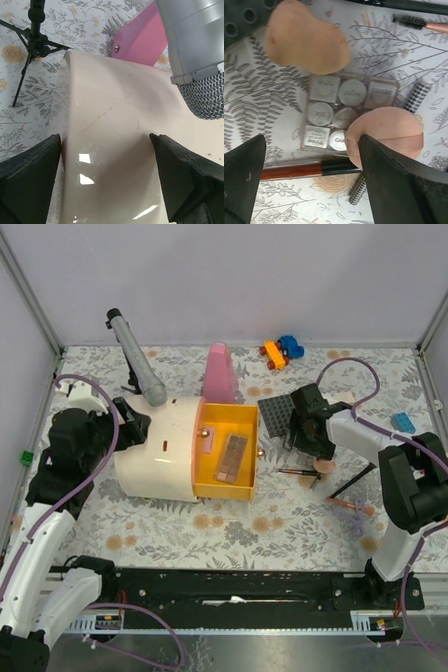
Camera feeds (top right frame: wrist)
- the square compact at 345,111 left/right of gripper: right
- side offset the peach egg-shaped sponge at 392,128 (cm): right: 5.5
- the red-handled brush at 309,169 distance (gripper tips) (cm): 4.5
